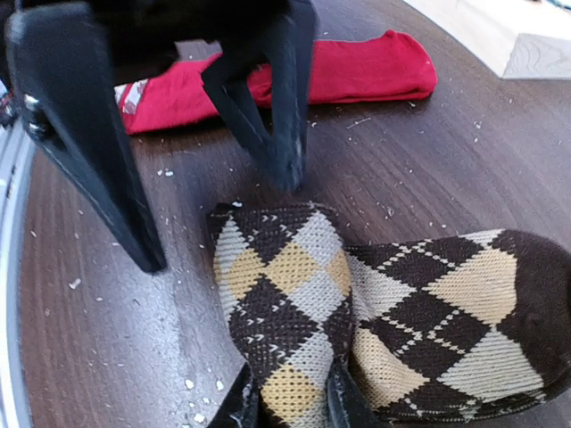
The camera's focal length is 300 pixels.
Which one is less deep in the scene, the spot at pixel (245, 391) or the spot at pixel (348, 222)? spot at pixel (245, 391)
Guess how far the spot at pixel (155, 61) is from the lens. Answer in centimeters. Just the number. 10.8
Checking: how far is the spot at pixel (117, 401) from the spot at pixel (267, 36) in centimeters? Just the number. 16.8
